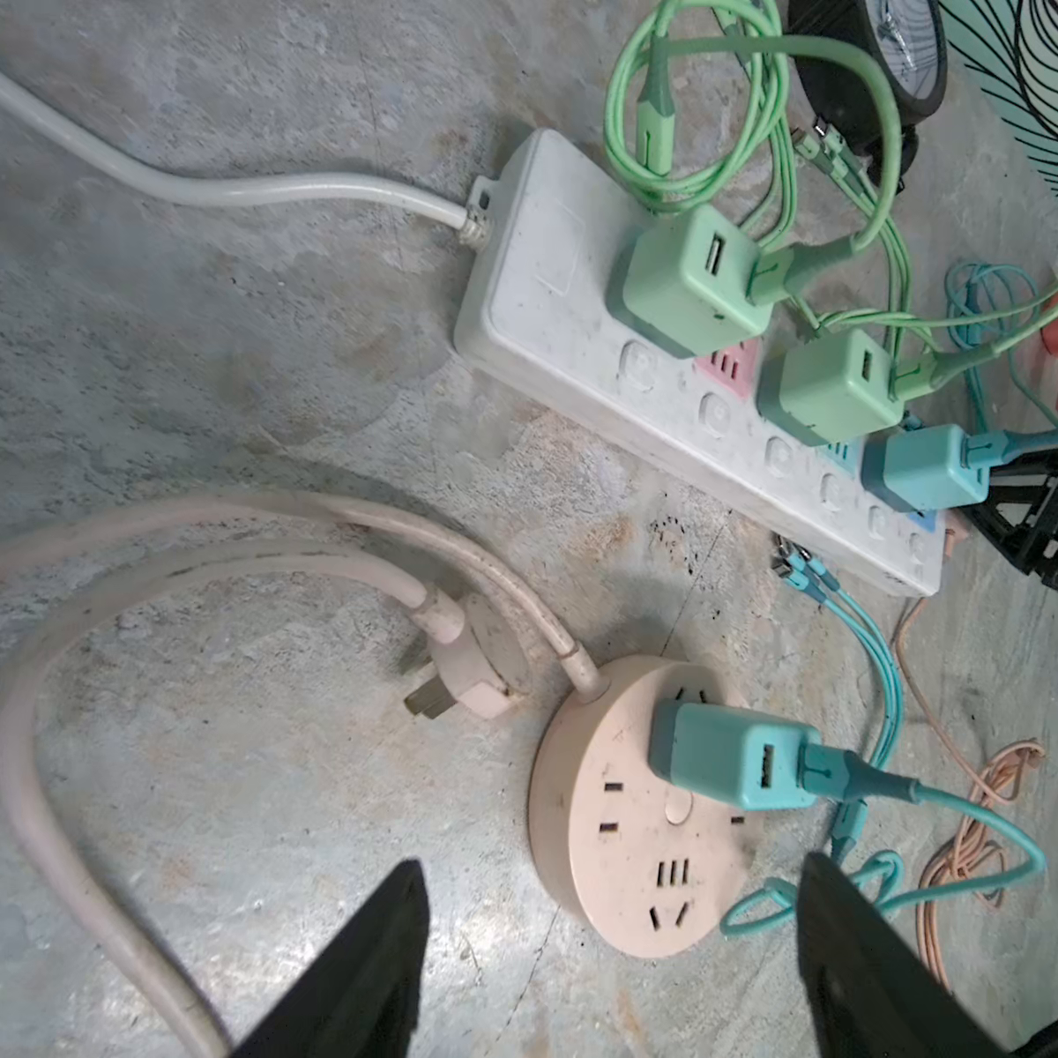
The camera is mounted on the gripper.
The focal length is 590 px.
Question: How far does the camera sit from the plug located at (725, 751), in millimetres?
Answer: It's about 190 mm away.

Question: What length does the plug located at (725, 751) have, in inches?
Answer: Looks like 2.0 in.

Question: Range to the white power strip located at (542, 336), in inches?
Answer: Estimated at 7.8 in.

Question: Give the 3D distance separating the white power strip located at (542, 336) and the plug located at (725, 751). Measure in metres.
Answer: It's about 0.140 m.

